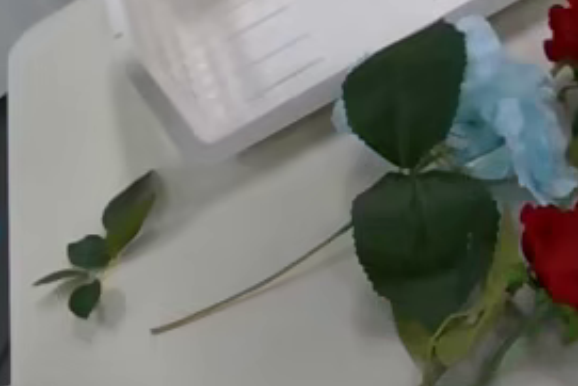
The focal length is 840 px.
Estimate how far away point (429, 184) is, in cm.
46.5
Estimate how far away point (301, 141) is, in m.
0.661
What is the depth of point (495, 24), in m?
0.652
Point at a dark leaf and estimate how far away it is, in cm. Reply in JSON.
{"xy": [406, 101], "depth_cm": 46.2}
